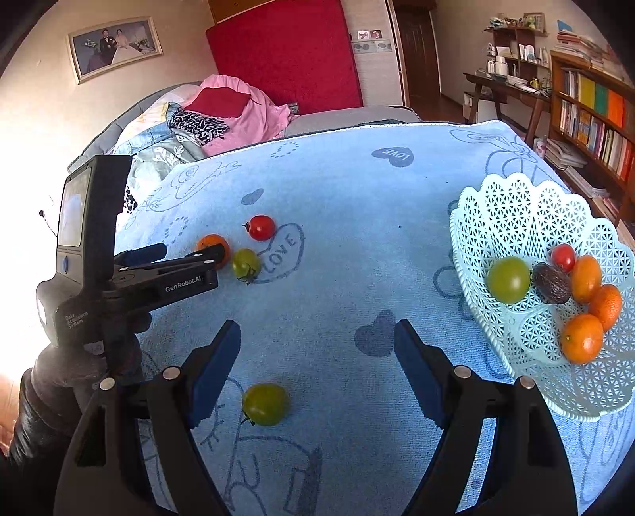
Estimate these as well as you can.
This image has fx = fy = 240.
Q: Figure out whether the red tomato located at (261, 228) or the white lattice basket is nearer the camera.
A: The white lattice basket.
Q: What depth would a depth sensor at the camera report for the green fruit located at (508, 276)?
A: 12.8 centimeters.
Q: Width of the red tomato located at (261, 228) greater than 1.5 centimeters?
A: Yes.
